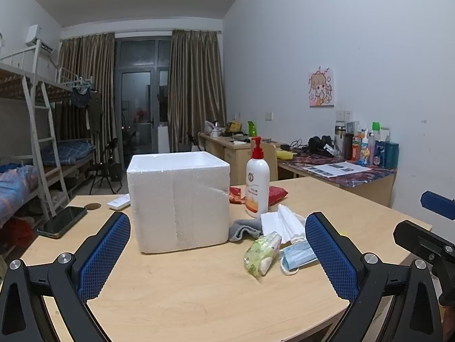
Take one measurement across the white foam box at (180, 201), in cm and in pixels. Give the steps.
True size ≈ 16.5 cm
Opposite edges: (130, 205), (229, 199)
Size in pixels = √((229 − 130)² + (205 − 199)²) = 99 px
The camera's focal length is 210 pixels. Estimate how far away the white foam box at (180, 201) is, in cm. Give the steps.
Distance from the camera = focal length × true size ÷ size in pixels = 210 × 16.5 ÷ 99 = 35.0 cm
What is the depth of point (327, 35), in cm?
121.9
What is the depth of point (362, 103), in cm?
105.4
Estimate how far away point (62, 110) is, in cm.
293.8
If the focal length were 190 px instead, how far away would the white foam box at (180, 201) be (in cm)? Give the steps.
Distance from the camera = focal length × true size ÷ size in pixels = 190 × 16.5 ÷ 99 = 31.7 cm
